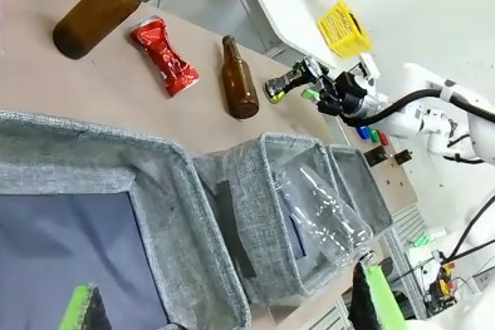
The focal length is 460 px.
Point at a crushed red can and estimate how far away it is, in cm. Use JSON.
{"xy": [179, 74], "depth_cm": 65.6}
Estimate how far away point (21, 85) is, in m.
0.453
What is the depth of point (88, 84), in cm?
54.2
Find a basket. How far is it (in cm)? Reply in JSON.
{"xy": [14, 183], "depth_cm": 38.3}
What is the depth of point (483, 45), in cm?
303.3
